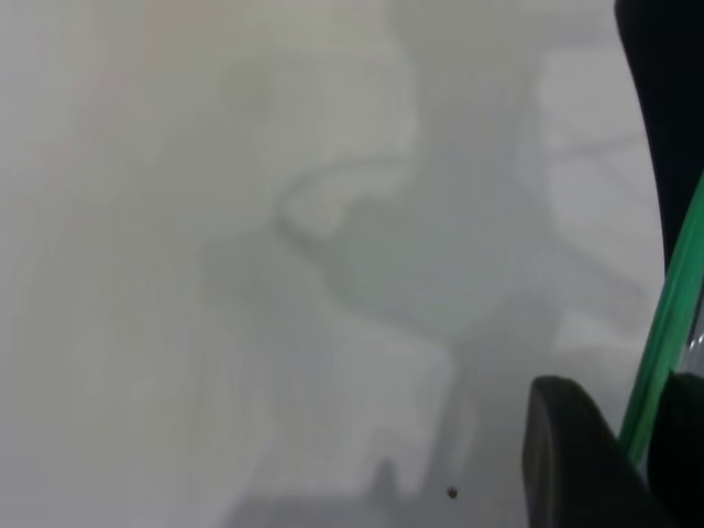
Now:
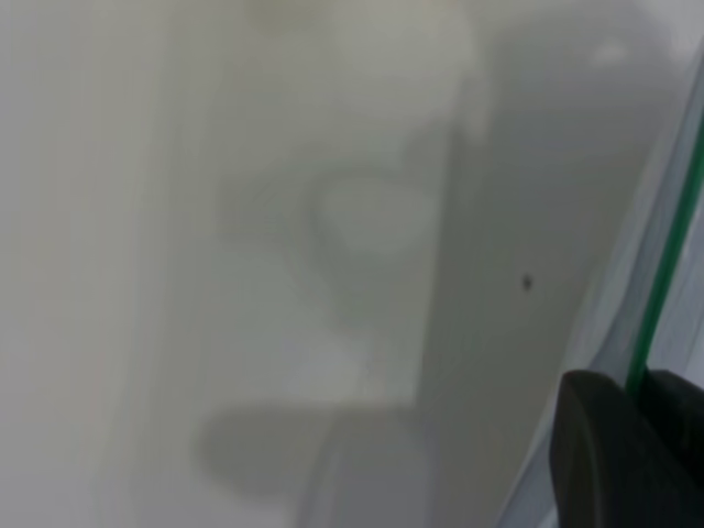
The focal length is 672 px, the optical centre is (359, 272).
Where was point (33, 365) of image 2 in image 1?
out of view
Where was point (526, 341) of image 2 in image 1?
out of view
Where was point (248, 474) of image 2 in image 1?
out of view
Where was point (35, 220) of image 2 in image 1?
out of view
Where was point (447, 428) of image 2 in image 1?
out of view
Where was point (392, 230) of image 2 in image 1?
[303, 466]
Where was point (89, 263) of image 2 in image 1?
out of view
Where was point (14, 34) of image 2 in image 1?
out of view
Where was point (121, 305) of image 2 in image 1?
out of view
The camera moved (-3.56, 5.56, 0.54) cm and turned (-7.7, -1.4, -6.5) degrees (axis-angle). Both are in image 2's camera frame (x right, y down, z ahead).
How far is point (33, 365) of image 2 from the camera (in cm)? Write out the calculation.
Match in image 1: out of view, so can't triangulate
Depth by eye ≈ 25.6 cm
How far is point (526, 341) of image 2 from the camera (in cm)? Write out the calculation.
Match in image 1: out of view, so can't triangulate
Depth by eye ≈ 27.1 cm
